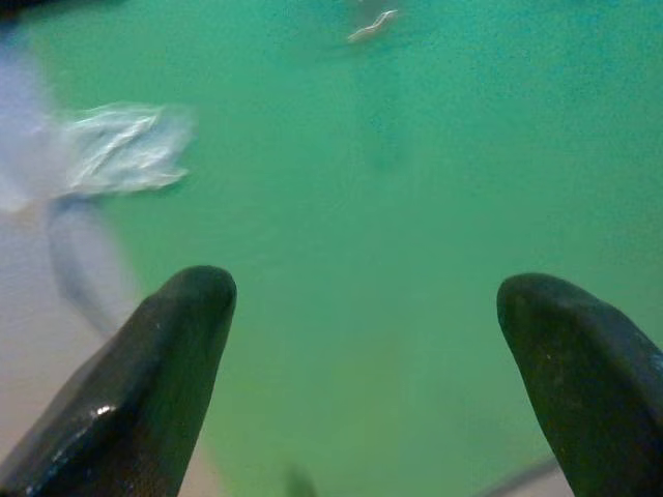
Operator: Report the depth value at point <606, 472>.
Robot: About 6.5 centimetres from the camera.
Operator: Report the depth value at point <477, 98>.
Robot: About 18.3 centimetres from the camera.
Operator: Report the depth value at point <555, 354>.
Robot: About 7.6 centimetres from the camera.
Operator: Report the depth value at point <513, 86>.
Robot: About 18.8 centimetres from the camera.
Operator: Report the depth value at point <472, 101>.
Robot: About 18.2 centimetres from the camera.
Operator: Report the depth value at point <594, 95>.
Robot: About 20.8 centimetres from the camera.
